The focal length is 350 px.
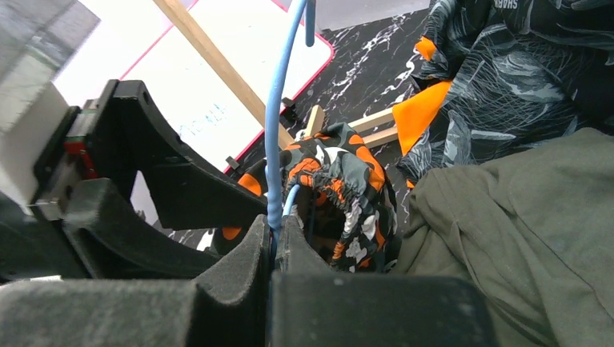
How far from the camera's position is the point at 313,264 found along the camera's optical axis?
0.089 m

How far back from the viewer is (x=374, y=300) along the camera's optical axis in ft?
0.106

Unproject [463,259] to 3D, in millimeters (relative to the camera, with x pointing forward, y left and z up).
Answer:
(250, -112, -62)

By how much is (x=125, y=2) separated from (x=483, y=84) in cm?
68.8

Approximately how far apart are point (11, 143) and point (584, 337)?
271 mm

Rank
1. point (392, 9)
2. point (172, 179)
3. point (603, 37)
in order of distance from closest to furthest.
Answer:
1. point (172, 179)
2. point (603, 37)
3. point (392, 9)

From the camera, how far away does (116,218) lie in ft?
0.396

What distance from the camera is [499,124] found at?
338mm

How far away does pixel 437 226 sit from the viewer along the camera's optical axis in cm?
28.3

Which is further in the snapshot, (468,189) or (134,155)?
(468,189)

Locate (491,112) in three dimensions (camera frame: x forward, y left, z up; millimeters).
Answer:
(340, -177, 59)

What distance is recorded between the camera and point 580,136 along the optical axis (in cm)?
24.0

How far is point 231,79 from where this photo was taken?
0.440m

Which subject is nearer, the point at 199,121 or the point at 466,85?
the point at 466,85

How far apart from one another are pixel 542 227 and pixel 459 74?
0.214 meters

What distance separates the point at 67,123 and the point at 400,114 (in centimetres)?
36.0

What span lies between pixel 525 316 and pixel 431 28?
1.009 feet

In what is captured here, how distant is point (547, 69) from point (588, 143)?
95 millimetres

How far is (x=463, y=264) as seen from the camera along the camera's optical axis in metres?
0.259

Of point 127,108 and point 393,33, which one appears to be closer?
point 127,108

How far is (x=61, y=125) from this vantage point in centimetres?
14.3

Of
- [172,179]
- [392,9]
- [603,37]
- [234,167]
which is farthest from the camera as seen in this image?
[392,9]

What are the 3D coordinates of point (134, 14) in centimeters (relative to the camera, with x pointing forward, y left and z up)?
(70.0, 35.4, 32.5)
